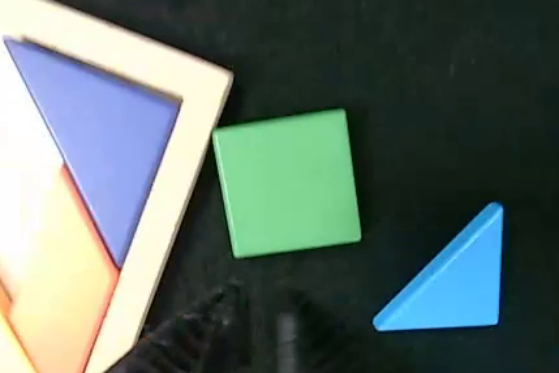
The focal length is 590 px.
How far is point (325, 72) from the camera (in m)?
0.157
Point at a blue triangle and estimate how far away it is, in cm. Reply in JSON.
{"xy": [447, 277], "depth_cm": 16.2}
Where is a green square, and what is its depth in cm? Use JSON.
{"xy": [288, 183], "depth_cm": 15.5}
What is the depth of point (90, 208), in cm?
16.1
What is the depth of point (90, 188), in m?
0.159
